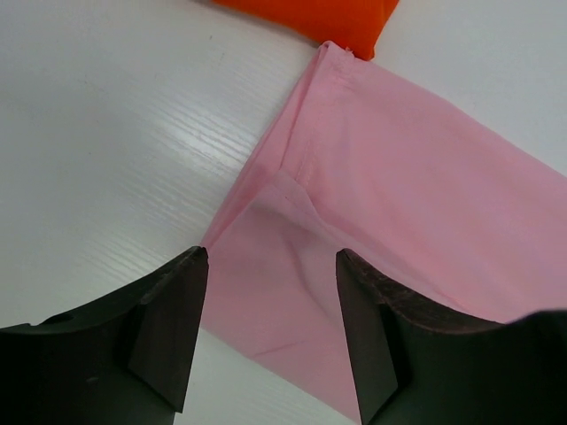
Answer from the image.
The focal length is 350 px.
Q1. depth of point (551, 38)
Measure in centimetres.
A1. 22.7 centimetres

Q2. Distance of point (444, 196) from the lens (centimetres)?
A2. 23.0 centimetres

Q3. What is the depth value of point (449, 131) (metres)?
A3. 0.227 metres

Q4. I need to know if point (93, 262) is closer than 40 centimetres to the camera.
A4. Yes

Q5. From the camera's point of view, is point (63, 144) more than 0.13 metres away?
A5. Yes

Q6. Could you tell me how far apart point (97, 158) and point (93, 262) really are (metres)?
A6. 0.065 metres

